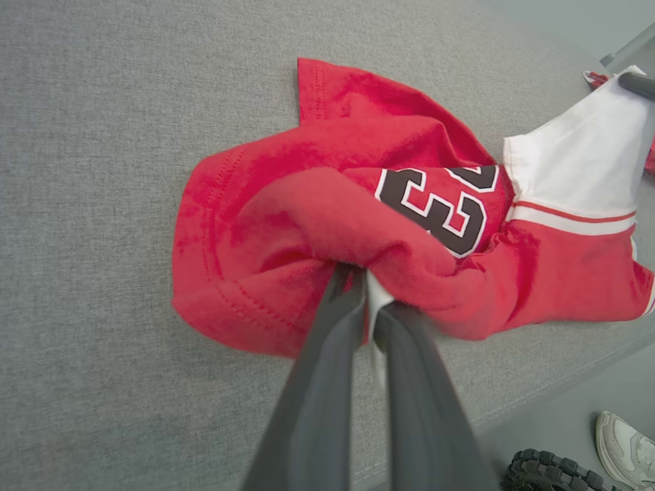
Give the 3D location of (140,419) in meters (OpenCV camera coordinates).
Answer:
(-0.080, 0.075, 0.147)

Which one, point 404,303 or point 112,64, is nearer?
point 404,303

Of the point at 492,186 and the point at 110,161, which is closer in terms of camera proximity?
the point at 110,161

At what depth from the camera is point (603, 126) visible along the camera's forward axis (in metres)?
0.210

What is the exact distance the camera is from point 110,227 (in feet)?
0.516

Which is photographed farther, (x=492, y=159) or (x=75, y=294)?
(x=492, y=159)

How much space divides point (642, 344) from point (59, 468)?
0.479 m

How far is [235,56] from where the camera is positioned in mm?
209

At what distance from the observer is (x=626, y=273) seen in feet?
0.821

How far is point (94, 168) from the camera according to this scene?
0.161 meters

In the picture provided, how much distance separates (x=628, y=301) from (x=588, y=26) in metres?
0.989

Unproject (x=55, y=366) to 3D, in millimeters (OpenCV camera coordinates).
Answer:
(-110, 49, 139)

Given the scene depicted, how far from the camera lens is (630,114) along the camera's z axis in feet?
0.684

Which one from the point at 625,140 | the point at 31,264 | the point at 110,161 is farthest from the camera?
the point at 625,140

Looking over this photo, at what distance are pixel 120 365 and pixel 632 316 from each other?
1.221 ft

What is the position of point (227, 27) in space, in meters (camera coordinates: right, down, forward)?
(-0.066, -0.144, 0.215)

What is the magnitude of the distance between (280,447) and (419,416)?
0.079 ft

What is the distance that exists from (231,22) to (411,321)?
235 millimetres

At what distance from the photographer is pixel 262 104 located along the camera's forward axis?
205 millimetres

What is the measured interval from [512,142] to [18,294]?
0.925ft

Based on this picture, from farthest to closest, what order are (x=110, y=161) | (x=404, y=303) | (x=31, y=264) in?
(x=110, y=161), (x=31, y=264), (x=404, y=303)

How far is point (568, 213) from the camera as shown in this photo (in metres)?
0.216

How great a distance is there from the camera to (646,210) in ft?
1.187
